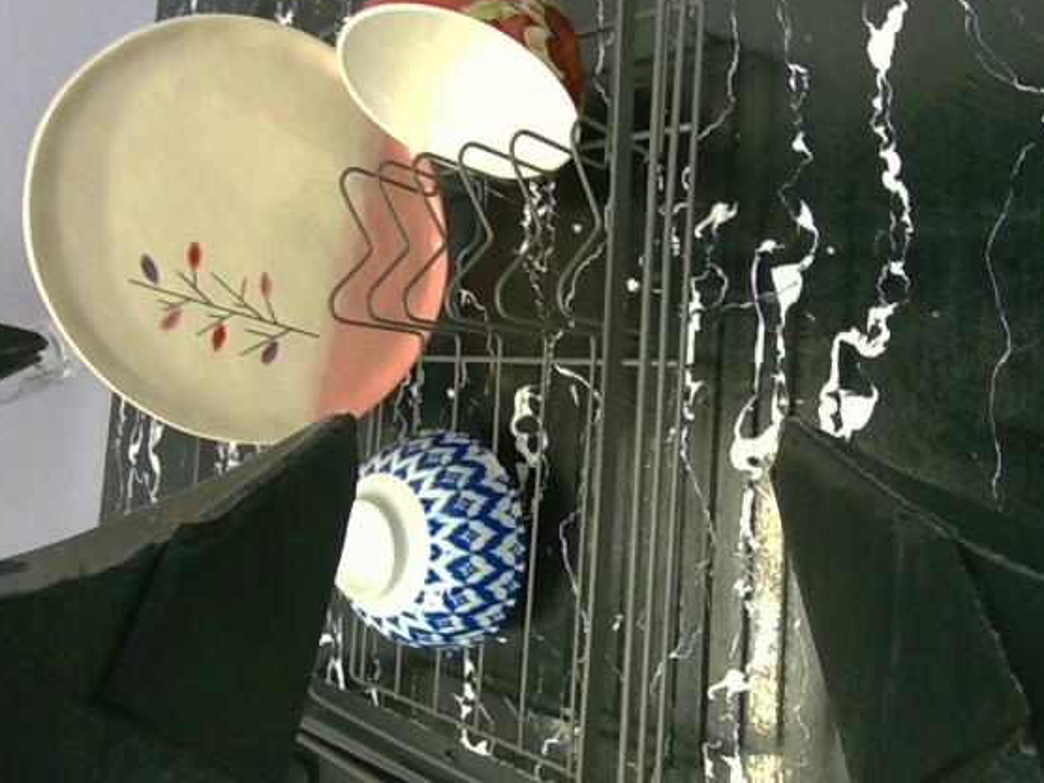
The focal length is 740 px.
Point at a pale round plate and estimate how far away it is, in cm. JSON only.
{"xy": [194, 239], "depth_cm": 34.1}
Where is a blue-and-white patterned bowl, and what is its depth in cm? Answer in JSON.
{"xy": [432, 566], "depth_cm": 34.2}
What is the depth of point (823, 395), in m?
0.309
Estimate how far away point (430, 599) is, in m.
0.343
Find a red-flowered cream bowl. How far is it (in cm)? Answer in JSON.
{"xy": [460, 51], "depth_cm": 31.1}
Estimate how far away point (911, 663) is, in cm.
8.8
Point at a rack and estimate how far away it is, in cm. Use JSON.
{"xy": [556, 355], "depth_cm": 39.5}
